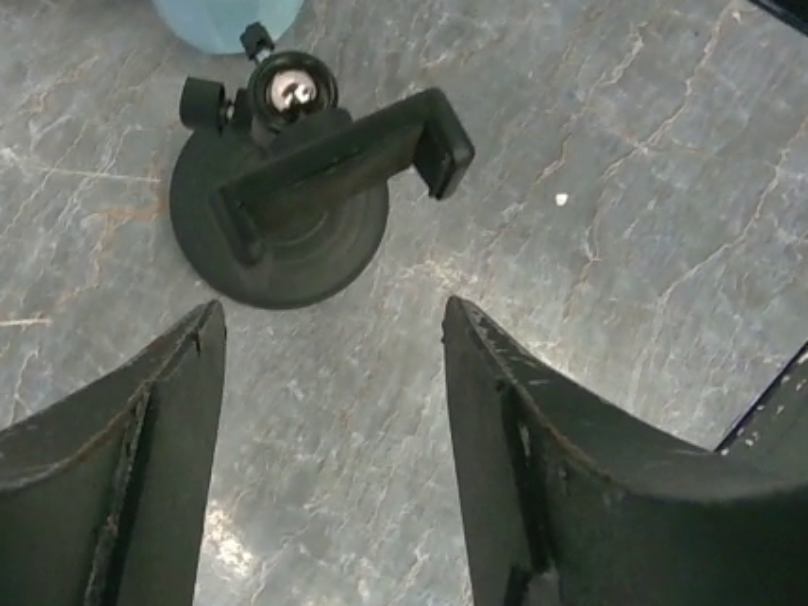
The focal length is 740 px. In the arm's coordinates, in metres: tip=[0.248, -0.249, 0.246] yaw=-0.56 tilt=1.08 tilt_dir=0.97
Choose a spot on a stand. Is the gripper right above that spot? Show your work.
Stand: pixel (278, 221)
Where the gripper would land: (312, 351)
Offset right in the image: about -0.013 m
Offset up in the image: about 0.031 m
Image right, in the arm's axes = (cos(yaw), sin(yaw)) = (cos(-0.56), sin(-0.56)) = (0.847, -0.531)
Image up, in the arm's axes = (-sin(yaw), cos(yaw)) = (0.531, 0.847)
Move = offset right * image right + offset up * image up = -0.013 * (0.847, -0.531) + 0.031 * (0.531, 0.847) = (0.005, 0.033) m
New position = tip + move = (0.248, -0.249) + (0.005, 0.033) = (0.253, -0.216) m
Distance to move = sqrt(0.005^2 + 0.033^2) = 0.033 m
Lined up (within 0.02 m)? 0.033 >= 0.02, so no
